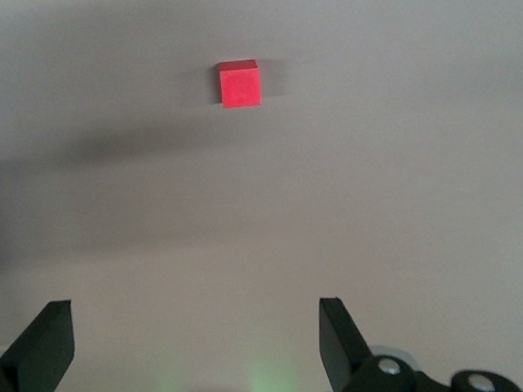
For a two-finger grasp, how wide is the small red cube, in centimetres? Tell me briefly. Around 3.6 cm, I'd say.
